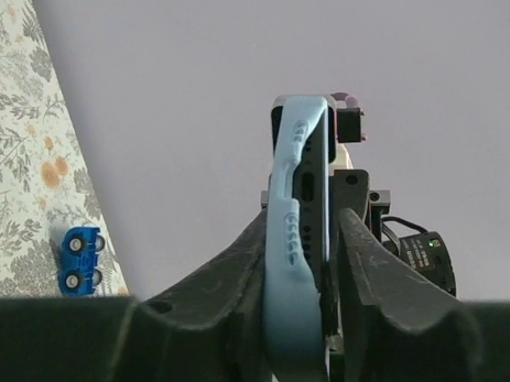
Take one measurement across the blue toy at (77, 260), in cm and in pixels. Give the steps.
Actual span ≈ 4.6 cm
Edges: (61, 259), (97, 262)
Span in pixels = √((97 - 61)² + (262 - 259)²) = 36 px
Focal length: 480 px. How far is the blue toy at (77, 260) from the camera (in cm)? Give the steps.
Distance from the camera = focal length × actual span / span in pixels = 480 × 4.6 / 36 = 61.3 cm
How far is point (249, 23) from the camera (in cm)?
80.5
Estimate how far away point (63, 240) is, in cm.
66.0
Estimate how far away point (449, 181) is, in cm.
80.3
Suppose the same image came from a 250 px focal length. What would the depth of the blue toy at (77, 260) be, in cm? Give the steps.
Distance from the camera = focal length × actual span / span in pixels = 250 × 4.6 / 36 = 31.9 cm
